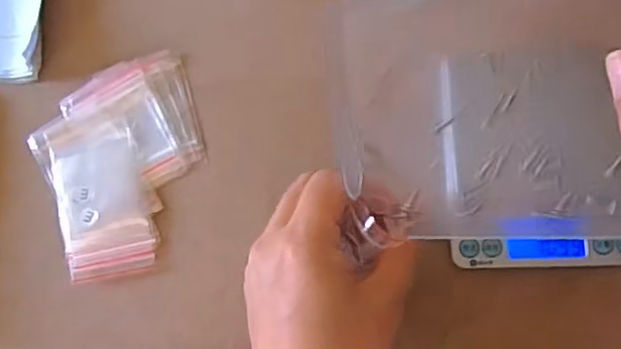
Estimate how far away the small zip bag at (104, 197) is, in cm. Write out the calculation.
Opposite edges: (88, 134), (116, 277)
Real size ≈ 8.9 cm
Apparent size = √((116 − 88)² + (277 − 134)²) = 146 px
Focal length ≈ 610 px
Depth = focal length × real size ÷ apparent size = 610 × 8.9 ÷ 146 = 37.2 cm
